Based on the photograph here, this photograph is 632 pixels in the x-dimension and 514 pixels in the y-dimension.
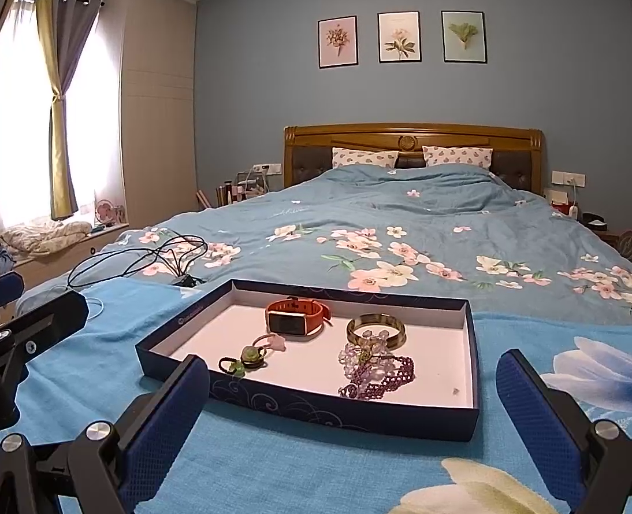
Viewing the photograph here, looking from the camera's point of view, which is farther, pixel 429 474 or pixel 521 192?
pixel 521 192

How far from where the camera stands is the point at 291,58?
7.834 ft

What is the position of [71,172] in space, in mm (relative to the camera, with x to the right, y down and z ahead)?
(-1806, -609, 2100)

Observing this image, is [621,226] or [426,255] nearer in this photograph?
[426,255]

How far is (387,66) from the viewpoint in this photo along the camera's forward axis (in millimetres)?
2153

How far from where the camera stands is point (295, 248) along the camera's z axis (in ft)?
2.596

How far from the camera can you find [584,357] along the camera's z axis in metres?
0.272

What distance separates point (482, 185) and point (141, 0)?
2.810 meters

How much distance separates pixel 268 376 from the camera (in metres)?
0.305

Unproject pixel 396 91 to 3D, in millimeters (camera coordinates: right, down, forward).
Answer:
(524, -1133, 2186)

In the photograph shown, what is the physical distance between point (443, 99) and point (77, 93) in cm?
264.8

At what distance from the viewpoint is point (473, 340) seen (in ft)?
0.951

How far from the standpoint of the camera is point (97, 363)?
0.314 meters

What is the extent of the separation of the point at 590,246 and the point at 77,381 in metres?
1.274

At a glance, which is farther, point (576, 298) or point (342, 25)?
point (342, 25)

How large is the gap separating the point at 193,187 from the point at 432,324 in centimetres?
297.4

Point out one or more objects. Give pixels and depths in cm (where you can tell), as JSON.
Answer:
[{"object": "orange watch", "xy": [294, 318], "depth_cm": 36.7}, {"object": "gold bangle", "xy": [376, 328]}]

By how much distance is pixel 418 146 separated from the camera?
215.7 cm
